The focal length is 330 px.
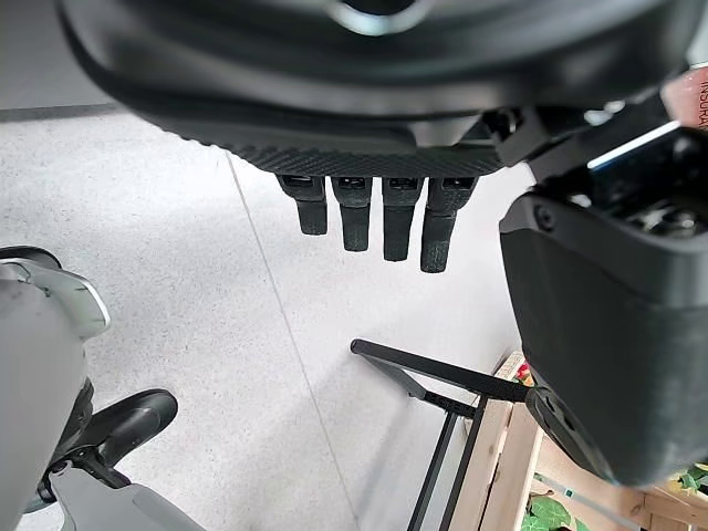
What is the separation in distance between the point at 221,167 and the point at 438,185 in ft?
1.64

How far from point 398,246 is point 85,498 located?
0.39 m

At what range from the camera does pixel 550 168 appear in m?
0.06

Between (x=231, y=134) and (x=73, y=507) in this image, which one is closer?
(x=231, y=134)

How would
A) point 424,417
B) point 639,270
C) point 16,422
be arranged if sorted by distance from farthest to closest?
point 424,417, point 16,422, point 639,270

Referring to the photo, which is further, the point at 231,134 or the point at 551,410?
the point at 551,410

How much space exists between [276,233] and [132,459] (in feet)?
1.30

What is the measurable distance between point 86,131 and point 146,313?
0.800 feet

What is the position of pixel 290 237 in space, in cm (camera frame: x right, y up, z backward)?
(-15.1, 7.3, -61.9)

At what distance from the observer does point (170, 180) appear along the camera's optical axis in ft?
1.57

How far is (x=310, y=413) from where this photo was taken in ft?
2.17

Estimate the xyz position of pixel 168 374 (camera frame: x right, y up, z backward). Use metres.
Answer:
(-0.299, -0.145, -0.489)

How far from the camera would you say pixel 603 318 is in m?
0.06

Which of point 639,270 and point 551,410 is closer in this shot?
point 639,270

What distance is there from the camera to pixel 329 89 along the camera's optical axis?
1.98 inches

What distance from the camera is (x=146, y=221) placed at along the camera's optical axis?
46.2cm

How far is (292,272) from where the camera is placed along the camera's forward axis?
0.62m

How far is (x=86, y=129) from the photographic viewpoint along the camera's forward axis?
1.361 feet

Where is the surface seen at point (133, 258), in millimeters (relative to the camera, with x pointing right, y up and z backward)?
(-325, 24, -453)

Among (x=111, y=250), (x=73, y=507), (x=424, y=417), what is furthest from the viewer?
(x=424, y=417)

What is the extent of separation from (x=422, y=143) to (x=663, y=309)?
0.05 metres

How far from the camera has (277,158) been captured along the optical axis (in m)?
0.08

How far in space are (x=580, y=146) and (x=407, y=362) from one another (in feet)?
2.04
